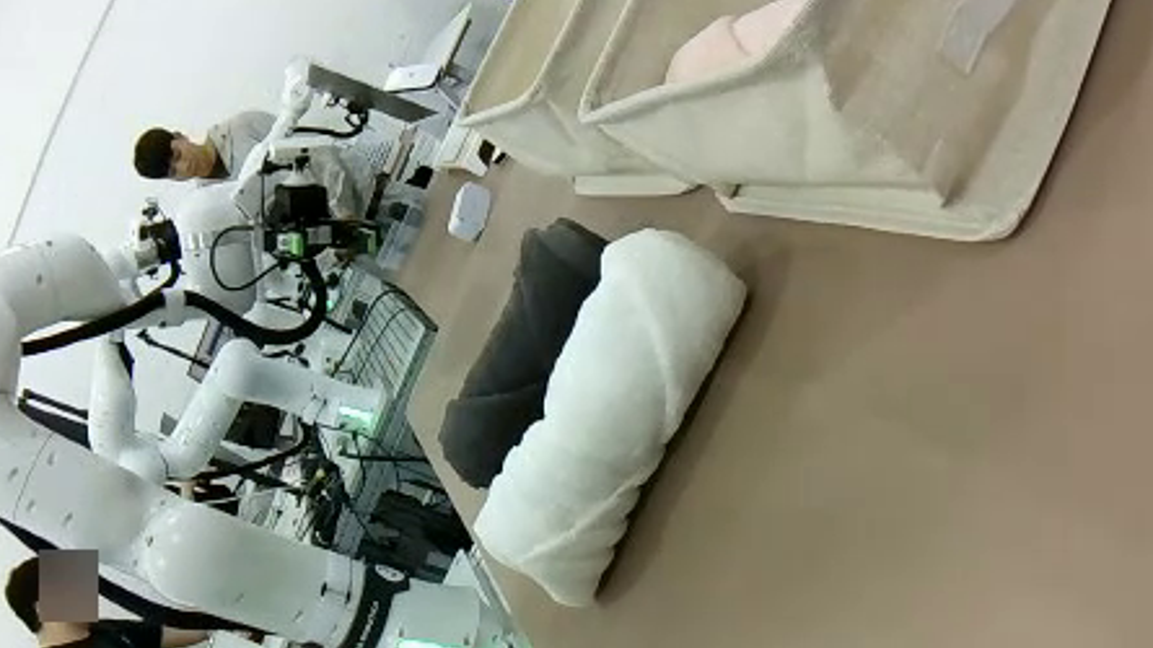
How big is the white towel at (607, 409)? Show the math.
Actual size: about 20.3 cm
Edge pixels: (526, 573), (691, 244)
Apparent size = sqrt((691 - 526)^2 + (573 - 244)^2) = 368 px
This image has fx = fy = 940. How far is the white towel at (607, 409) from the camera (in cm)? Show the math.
Depth = focal length * actual size / apparent size = 940 * 20.3 / 368 = 51.9 cm
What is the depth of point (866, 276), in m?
0.433
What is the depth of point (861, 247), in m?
0.444
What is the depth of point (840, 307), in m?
0.444
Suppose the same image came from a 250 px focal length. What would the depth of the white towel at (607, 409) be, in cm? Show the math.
Depth = focal length * actual size / apparent size = 250 * 20.3 / 368 = 13.8 cm
